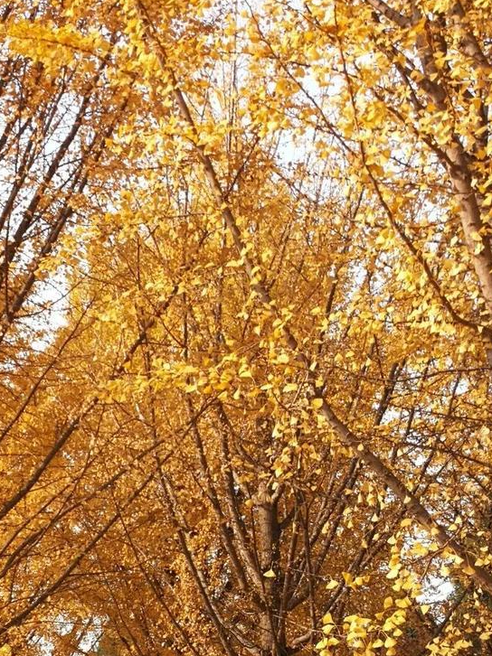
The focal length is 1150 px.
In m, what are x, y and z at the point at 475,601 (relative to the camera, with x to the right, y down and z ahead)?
(1.69, 2.01, 8.43)

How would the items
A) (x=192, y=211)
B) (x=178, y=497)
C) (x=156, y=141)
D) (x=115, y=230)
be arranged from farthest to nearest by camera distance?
(x=178, y=497) > (x=192, y=211) > (x=115, y=230) > (x=156, y=141)

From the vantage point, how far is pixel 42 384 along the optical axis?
1224 cm

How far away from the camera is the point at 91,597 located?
1774cm

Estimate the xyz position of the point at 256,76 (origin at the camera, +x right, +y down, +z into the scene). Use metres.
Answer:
(0.05, -1.48, 7.20)

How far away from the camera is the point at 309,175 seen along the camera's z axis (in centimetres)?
1446

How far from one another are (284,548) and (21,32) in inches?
382

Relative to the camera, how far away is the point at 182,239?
39.8 ft

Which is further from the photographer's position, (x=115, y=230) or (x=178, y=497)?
(x=178, y=497)

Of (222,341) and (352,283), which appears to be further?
(352,283)

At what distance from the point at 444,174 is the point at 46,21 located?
4.04m

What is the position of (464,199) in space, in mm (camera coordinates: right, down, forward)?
(1101, -636, 6141)

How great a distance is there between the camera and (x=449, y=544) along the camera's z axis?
6.32 m

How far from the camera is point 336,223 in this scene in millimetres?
14161

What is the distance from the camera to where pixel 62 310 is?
39.0 ft

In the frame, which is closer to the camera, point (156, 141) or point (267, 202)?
point (156, 141)

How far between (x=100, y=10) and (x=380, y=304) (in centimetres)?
346

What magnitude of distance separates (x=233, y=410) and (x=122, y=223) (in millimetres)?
5333

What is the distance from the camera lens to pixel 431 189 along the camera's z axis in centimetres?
645

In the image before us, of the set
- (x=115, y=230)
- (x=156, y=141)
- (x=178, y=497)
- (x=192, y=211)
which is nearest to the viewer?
(x=156, y=141)

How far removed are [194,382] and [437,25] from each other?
7.78 ft

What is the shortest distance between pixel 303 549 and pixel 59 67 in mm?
7600

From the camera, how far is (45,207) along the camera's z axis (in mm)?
10149
